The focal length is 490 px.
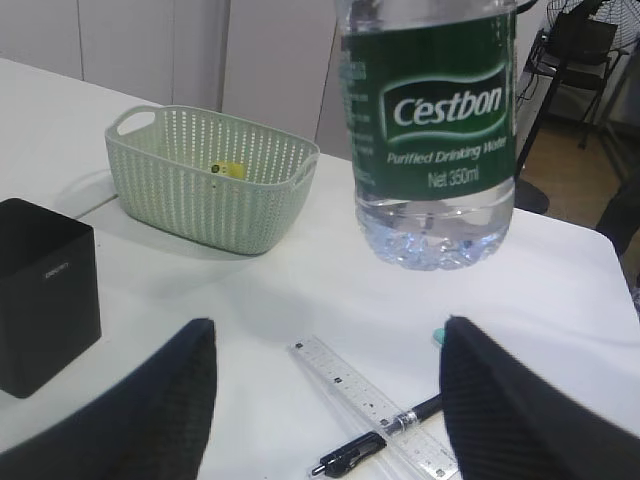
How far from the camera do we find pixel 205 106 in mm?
1805

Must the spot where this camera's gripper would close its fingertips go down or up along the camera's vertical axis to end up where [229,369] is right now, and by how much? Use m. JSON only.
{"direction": "down", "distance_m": 0.081}

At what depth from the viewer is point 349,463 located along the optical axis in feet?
1.067

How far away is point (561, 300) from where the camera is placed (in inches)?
21.49

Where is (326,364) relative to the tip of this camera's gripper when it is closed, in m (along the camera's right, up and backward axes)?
(0.002, -0.082, -0.280)

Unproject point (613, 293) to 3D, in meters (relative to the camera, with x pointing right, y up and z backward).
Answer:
(0.339, -0.080, -0.576)

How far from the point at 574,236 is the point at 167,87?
128.3 cm

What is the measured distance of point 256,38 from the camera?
1.760 meters

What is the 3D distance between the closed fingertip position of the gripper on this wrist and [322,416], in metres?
0.263

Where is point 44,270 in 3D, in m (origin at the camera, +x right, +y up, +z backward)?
(-0.172, -0.029, -0.308)

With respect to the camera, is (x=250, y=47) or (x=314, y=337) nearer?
(x=314, y=337)

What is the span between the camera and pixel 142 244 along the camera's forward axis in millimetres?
504

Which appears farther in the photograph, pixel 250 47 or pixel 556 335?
pixel 250 47

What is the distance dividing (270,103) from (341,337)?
1560mm

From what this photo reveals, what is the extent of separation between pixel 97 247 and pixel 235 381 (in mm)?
215

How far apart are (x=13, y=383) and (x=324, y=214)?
37.7 cm

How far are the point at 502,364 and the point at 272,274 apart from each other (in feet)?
1.350

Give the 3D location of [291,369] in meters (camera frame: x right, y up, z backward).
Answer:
(-0.024, -0.116, -0.394)

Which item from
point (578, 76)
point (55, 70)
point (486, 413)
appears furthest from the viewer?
point (578, 76)

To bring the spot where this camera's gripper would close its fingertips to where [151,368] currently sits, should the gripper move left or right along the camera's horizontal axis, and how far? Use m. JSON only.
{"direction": "left", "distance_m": 0.034}

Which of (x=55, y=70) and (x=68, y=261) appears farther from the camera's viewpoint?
(x=55, y=70)

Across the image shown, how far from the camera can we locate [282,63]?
5.912ft

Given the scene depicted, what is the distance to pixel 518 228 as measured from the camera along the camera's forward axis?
2.218 ft

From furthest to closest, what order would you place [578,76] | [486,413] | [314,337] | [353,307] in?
[578,76] → [353,307] → [314,337] → [486,413]

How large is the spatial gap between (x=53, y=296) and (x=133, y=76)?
3.983ft

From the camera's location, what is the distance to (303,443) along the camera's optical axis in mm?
339

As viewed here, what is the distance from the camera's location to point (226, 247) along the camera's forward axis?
1.676 feet
